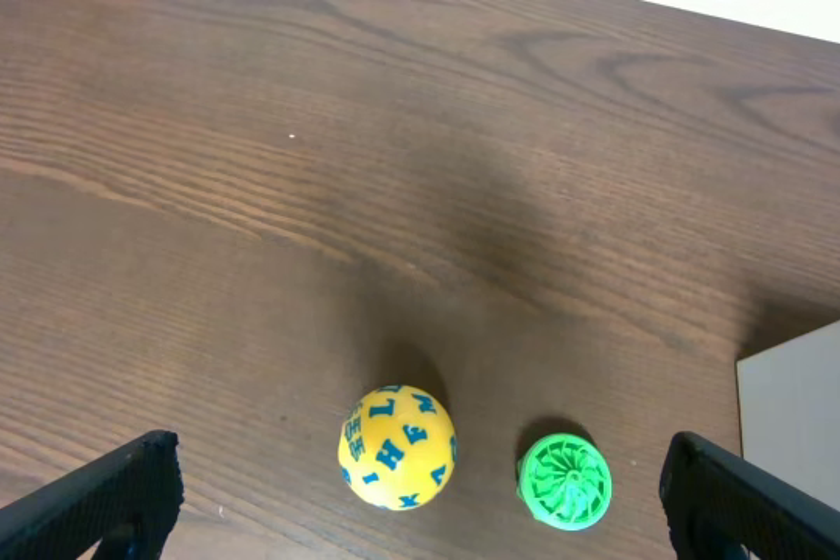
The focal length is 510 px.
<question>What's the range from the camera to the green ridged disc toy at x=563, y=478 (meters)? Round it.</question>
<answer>Roughly 0.29 meters</answer>
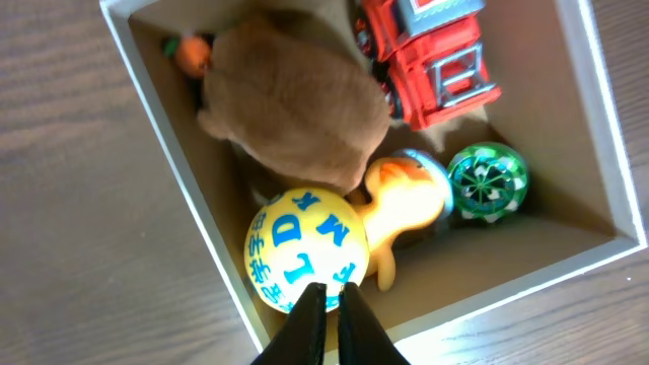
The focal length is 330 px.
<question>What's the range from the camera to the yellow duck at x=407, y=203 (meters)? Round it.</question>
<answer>Roughly 0.19 meters</answer>
